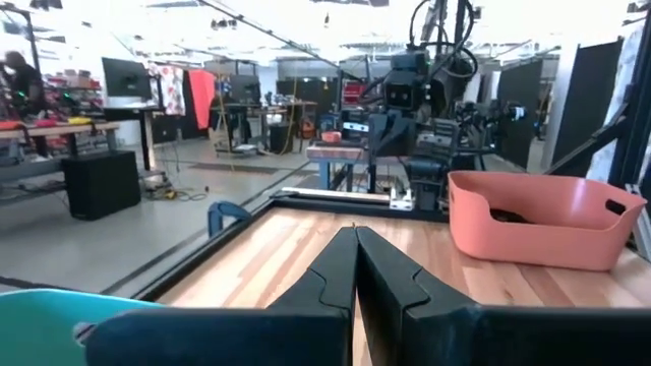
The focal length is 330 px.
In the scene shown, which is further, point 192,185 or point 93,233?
point 192,185

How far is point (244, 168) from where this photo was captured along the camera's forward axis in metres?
5.235

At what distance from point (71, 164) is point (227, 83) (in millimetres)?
2933

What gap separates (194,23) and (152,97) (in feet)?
5.856

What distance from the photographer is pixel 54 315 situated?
23.2 centimetres

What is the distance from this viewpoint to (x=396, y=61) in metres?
0.525

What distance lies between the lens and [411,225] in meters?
0.708

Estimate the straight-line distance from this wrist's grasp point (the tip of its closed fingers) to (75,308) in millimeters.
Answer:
235

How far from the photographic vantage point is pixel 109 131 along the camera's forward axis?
3463 millimetres

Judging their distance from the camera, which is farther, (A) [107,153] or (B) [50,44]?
(B) [50,44]

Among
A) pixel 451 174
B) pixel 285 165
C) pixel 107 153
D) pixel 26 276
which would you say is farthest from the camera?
pixel 285 165

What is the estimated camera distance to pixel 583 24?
3700 millimetres

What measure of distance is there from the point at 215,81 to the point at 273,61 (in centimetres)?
102.5

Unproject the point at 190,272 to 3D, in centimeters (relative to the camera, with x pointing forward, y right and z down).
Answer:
(49.8, -20.8, 13.2)

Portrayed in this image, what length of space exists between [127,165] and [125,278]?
5.478ft

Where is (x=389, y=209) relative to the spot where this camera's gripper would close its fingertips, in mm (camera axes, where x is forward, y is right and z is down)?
(643, 130, 36)

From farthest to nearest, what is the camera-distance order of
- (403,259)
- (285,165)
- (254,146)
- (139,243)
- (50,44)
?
1. (254,146)
2. (285,165)
3. (50,44)
4. (139,243)
5. (403,259)

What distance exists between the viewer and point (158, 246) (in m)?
2.621

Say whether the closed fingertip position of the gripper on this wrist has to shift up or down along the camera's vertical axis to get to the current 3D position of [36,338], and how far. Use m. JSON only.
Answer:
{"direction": "down", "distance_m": 0.089}

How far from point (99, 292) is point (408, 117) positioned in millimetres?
2261

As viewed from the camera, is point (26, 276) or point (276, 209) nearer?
point (276, 209)

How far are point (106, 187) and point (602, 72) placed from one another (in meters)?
4.973

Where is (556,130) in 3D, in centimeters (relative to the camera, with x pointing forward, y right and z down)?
(362.9, 254.9, -61.6)

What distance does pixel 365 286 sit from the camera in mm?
86

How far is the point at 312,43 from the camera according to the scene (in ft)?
16.821

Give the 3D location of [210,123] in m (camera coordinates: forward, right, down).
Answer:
(5.762, -2.059, -1.095)

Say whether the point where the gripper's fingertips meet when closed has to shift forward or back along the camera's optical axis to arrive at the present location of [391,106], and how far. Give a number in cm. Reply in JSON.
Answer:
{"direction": "forward", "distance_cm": 39.9}
